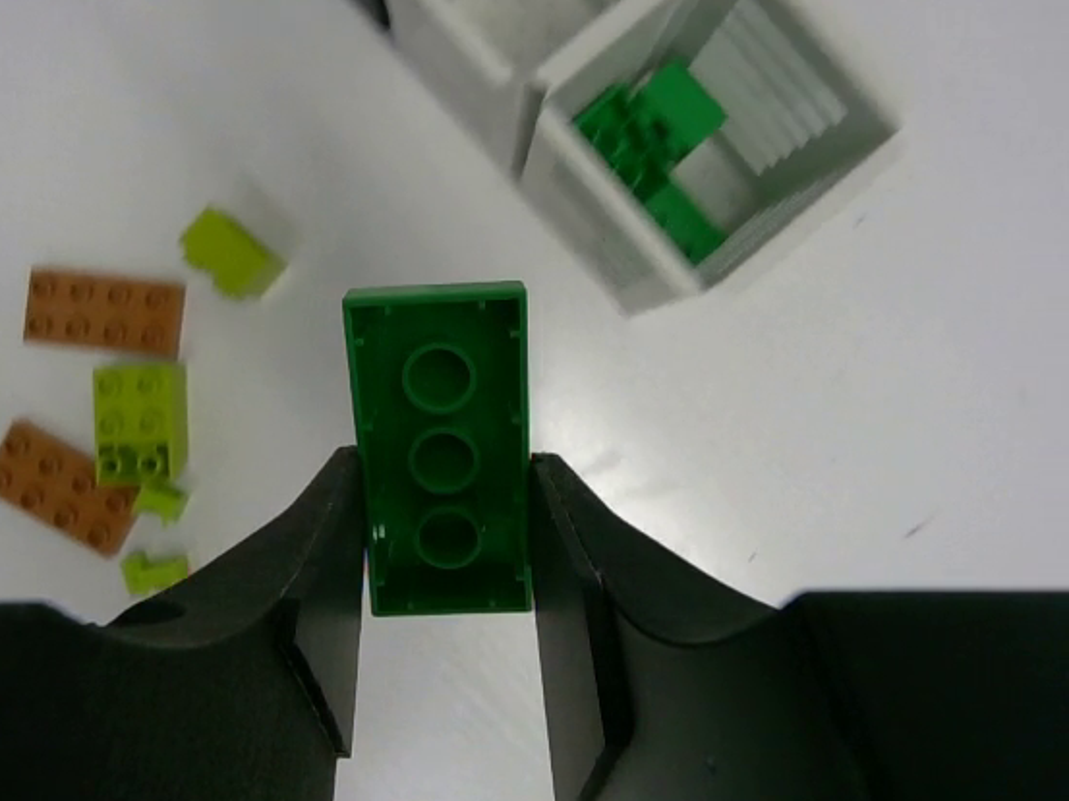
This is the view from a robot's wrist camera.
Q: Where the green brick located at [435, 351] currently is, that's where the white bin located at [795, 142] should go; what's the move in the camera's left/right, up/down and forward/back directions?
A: Left by 12.2 cm, then down by 7.5 cm, then back by 13.6 cm.
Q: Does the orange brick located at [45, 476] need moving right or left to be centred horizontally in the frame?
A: Right.
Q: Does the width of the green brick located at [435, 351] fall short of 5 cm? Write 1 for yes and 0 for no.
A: 1
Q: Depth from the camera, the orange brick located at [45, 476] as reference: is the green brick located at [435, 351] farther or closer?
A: Closer.
